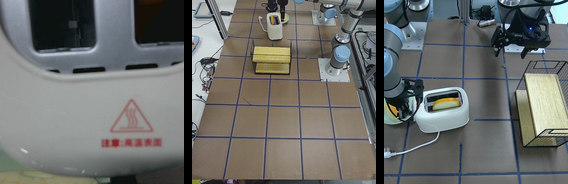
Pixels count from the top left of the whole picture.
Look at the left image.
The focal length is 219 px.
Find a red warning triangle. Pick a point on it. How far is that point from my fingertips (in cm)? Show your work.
Where the fingertips would meet: at (120, 175), depth ~ 16.0 cm
Red warning triangle: at (131, 115), depth ~ 9.0 cm
Ahead = object depth - fingertip depth = 9.0 - 16.0 = -7.0 cm
Right of the fingertips ~ 0.0 cm
Down from the fingertips ~ -5.1 cm
Straight-line distance = sqrt(ahead**2 + right**2 + down**2) = sqrt((-7.0)**2 + 0.0**2 + (-5.1)**2) = 8.7 cm
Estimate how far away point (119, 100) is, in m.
0.09
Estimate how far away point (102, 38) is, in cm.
9.1
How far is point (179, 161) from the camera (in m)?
0.10
